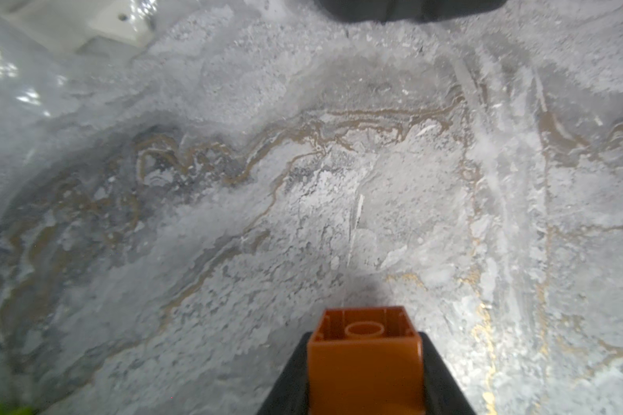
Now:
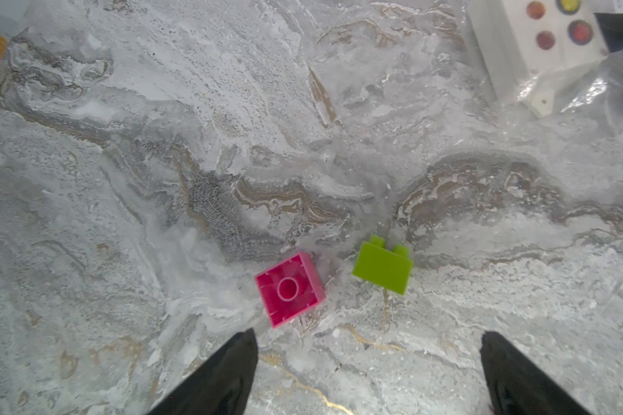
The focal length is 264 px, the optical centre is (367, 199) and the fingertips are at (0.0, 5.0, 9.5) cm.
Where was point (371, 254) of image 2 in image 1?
out of view
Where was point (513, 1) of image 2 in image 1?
out of view
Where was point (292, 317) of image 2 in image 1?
out of view
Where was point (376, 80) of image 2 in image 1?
out of view
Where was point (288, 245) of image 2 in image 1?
out of view
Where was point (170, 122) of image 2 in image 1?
out of view
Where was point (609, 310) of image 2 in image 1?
[356, 254]
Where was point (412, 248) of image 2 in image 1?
[30, 379]
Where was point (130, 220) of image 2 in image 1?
out of view
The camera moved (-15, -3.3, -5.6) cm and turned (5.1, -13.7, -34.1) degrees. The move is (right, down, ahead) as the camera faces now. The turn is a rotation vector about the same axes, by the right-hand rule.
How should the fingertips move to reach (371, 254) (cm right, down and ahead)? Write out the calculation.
In image 1: out of view, so can't triangulate
Estimated depth ≈ 15.3 cm
Right of the camera ≈ 0.2 cm
Down from the camera ≈ 3.0 cm
Offset = (right, down, depth) - fingertips = (0.2, 3.0, 15.3) - (0.0, 5.0, 9.5) = (0.2, -2.0, 5.8) cm
Between the fingers? no
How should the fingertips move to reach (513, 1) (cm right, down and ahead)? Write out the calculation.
In image 1: out of view, so can't triangulate
Estimated depth ≈ 16.9 cm
Right of the camera ≈ 9.4 cm
Down from the camera ≈ -11.9 cm
Offset = (right, down, depth) - fingertips = (9.4, -11.9, 16.9) - (0.0, 5.0, 9.5) = (9.4, -16.9, 7.4) cm
Between the fingers? no
